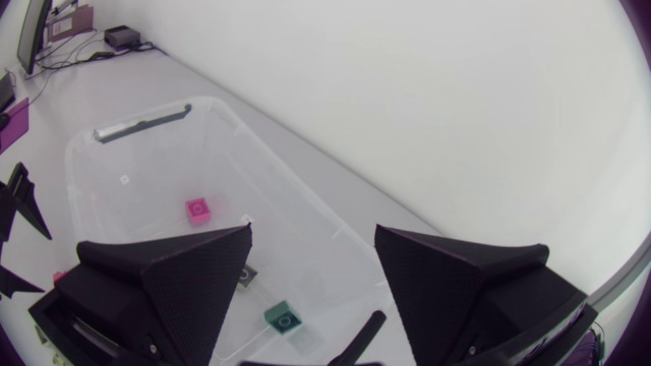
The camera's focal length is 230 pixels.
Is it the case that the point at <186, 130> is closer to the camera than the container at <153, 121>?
No.
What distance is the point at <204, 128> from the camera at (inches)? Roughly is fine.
10 inches.
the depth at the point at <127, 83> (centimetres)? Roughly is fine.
46 centimetres.
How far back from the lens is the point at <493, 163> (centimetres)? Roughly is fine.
38 centimetres.
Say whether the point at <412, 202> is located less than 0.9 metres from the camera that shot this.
Yes.
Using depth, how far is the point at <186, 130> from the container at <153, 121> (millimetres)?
47 millimetres.
